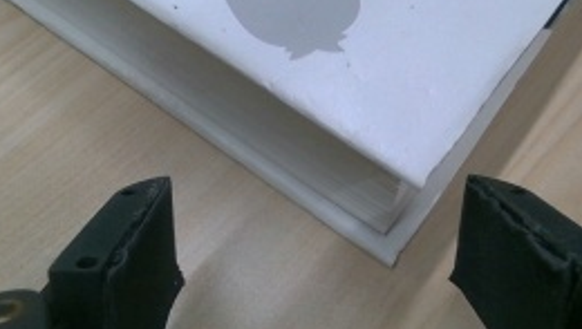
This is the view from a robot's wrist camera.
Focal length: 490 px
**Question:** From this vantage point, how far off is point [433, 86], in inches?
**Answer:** 4.0 inches

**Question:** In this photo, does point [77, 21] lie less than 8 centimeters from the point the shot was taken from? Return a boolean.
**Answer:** false

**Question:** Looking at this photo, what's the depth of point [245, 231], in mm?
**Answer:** 130 millimeters

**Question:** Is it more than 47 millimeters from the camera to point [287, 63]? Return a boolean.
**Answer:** true

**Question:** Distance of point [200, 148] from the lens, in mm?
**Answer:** 142 millimeters

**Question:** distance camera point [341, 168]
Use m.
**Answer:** 0.120 meters

